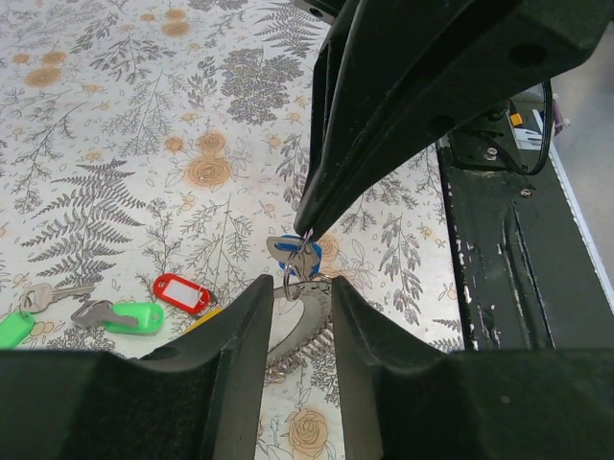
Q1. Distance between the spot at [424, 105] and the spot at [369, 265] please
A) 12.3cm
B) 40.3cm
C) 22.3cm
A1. C

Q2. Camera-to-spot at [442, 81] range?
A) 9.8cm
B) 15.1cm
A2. A

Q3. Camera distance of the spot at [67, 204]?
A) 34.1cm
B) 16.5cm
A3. A

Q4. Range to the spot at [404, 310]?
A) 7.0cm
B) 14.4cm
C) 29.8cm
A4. C

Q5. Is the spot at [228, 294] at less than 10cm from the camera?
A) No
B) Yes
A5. A

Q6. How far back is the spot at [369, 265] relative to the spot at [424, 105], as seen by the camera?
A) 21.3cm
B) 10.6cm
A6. A

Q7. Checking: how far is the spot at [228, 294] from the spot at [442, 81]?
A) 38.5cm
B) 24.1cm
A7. B

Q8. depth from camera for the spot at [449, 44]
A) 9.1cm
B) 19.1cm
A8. A

